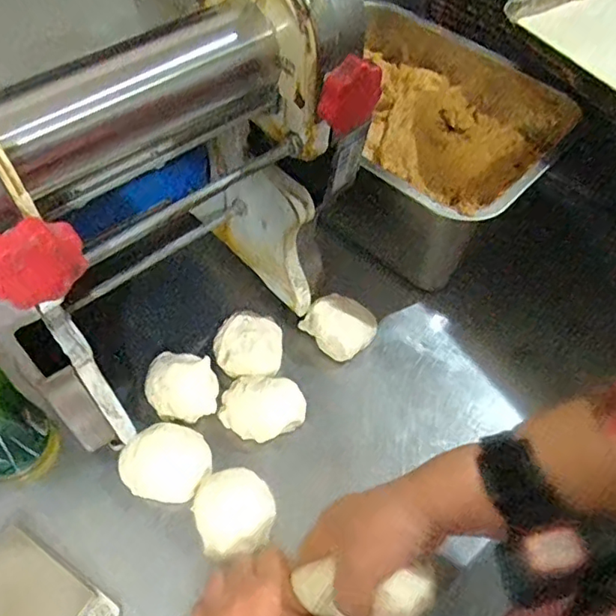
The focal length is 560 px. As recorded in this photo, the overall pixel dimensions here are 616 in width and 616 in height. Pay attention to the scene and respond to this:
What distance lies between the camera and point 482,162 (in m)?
0.66

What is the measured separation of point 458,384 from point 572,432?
25.3 centimetres

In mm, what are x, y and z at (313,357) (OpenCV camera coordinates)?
(6, 53, 595)

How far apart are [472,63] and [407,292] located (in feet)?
0.96

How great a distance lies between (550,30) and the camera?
0.68 meters

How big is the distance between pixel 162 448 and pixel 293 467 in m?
0.12

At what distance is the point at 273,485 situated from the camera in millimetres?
517

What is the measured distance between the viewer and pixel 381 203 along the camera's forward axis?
64.4 centimetres

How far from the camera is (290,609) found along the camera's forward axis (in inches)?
15.18

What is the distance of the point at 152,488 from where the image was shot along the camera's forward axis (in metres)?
0.49

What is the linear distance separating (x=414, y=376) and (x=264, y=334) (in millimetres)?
166

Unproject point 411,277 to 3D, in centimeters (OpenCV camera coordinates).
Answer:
(12.3, -3.6, 66.0)

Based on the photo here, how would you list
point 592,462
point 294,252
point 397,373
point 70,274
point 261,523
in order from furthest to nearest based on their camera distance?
point 397,373, point 294,252, point 261,523, point 592,462, point 70,274

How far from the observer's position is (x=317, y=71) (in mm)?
344

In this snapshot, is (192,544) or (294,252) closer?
(192,544)

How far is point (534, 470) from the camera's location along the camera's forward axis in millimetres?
345

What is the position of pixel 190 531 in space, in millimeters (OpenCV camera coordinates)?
(-101, 192, 480)

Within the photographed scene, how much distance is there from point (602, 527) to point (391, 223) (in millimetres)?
404

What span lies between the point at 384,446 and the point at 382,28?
0.52 m

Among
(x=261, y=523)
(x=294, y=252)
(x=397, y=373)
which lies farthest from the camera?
(x=397, y=373)

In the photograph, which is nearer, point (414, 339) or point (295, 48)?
point (295, 48)

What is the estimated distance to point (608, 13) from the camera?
0.65 m

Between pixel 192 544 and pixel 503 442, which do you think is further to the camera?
pixel 192 544
